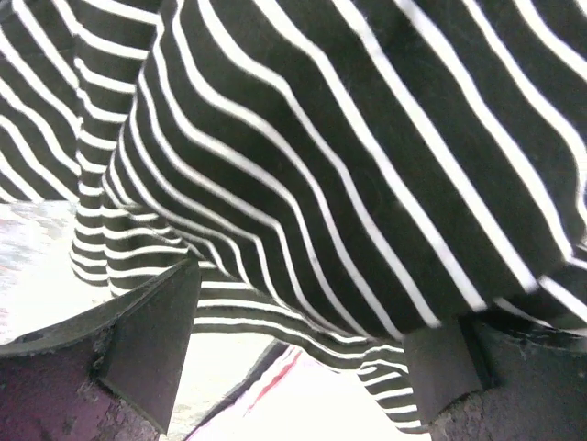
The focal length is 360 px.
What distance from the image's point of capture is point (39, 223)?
157 millimetres

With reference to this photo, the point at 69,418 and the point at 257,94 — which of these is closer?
the point at 69,418

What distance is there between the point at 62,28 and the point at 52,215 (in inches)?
3.06

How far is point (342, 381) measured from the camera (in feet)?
0.71

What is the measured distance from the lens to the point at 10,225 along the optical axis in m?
0.16

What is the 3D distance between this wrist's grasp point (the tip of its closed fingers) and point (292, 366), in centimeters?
8.9

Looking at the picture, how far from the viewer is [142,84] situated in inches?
4.61

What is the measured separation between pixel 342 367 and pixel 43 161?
163 mm

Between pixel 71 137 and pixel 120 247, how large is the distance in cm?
4.7

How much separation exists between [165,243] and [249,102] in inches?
3.07

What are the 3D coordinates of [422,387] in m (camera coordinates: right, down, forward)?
(0.039, 0.054, 0.114)

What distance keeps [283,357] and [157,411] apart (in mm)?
107

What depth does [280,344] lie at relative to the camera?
19.8 cm

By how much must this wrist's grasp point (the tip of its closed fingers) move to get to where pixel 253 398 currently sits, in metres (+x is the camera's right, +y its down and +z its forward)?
(-0.027, 0.094, 0.077)

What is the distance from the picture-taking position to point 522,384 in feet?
0.21

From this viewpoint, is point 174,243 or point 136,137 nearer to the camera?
point 136,137

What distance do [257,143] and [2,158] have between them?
109 mm

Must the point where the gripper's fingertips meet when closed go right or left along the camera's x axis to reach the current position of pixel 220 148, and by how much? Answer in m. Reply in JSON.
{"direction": "left", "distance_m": 0.022}

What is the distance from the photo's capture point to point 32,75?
0.13 metres

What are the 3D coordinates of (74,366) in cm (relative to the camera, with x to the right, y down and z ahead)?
(-4.2, 2.8, 6.7)

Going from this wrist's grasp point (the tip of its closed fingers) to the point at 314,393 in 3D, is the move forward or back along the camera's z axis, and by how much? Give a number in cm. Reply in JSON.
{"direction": "forward", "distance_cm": 7.4}

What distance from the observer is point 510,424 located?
70mm

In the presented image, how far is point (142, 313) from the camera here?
0.10 metres

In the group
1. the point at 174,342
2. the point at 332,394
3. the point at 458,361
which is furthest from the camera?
the point at 332,394

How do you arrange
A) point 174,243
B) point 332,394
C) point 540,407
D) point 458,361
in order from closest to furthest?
point 540,407, point 458,361, point 174,243, point 332,394

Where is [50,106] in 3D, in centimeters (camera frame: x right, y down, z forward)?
(-9.4, -4.3, 13.4)

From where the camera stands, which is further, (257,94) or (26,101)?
(26,101)
